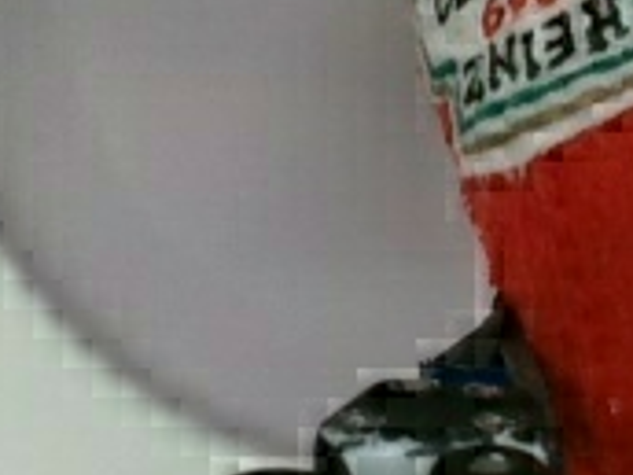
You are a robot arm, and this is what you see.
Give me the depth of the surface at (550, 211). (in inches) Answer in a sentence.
Seen from the camera, the surface at (550, 211) lies at a depth of 6 in.
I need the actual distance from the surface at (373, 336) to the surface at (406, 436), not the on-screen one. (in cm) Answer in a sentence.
The distance from the surface at (373, 336) to the surface at (406, 436) is 18 cm.
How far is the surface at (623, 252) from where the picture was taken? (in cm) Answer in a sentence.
In camera coordinates, the surface at (623, 252) has a depth of 14 cm.
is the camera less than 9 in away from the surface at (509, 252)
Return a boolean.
True
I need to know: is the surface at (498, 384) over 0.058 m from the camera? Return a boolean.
True
